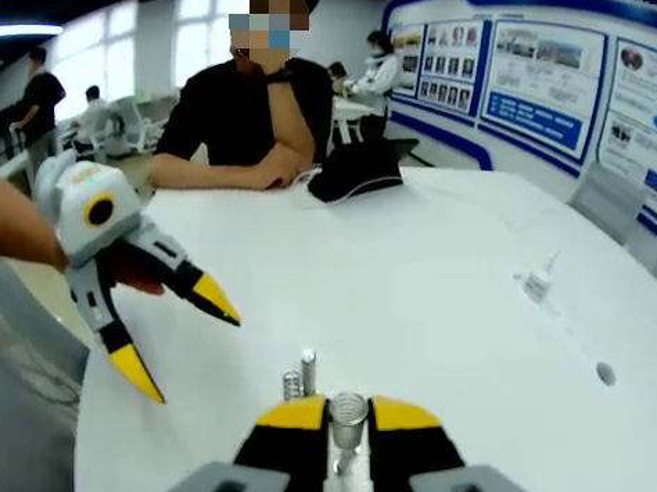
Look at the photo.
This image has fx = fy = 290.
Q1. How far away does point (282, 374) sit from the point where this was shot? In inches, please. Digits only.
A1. 9.7

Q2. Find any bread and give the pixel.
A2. can't see any bread

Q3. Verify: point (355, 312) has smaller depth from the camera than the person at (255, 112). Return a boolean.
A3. true

